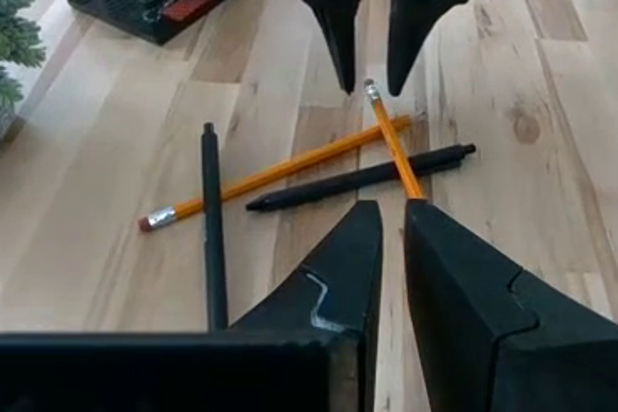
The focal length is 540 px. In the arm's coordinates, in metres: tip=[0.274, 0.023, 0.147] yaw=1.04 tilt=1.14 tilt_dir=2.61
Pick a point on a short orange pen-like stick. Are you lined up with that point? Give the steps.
Short orange pen-like stick: pixel (166, 216)
Spot straight below the gripper: below the image
Offset right in the image ≈ -0.112 m
Offset up in the image ≈ 0.116 m
Image right, in the arm's axes = (cos(yaw), sin(yaw)) = (cos(1.04), sin(1.04)) = (0.506, 0.862)
Image up, in the arm's axes = (-sin(yaw), cos(yaw)) = (-0.862, 0.506)
Move = offset right * image right + offset up * image up = -0.112 * (0.506, 0.862) + 0.116 * (-0.862, 0.506) = (-0.157, -0.038) m
New position = tip + move = (0.274, 0.023) + (-0.157, -0.038) = (0.117, -0.015) m
Length of the move = sqrt((-0.157)^2 + (-0.038)^2) = 0.162 m
Lined up (within 0.02 m)? 0.162 >= 0.02, so no
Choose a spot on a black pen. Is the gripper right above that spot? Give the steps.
Black pen: pixel (440, 160)
Spot straight below the gripper: below the image
Offset right in the image ≈ 0.044 m
Offset up in the image ≈ 0.158 m
Image right, in the arm's axes = (cos(yaw), sin(yaw)) = (cos(1.04), sin(1.04)) = (0.506, 0.862)
Image up, in the arm's axes = (-sin(yaw), cos(yaw)) = (-0.862, 0.506)
Move = offset right * image right + offset up * image up = 0.044 * (0.506, 0.862) + 0.158 * (-0.862, 0.506) = (-0.114, 0.118) m
New position = tip + move = (0.274, 0.023) + (-0.114, 0.118) = (0.160, 0.141) m
Length of the move = sqrt((-0.114)^2 + 0.118^2) = 0.164 m
Lined up (within 0.02 m)? 0.164 >= 0.02, so no
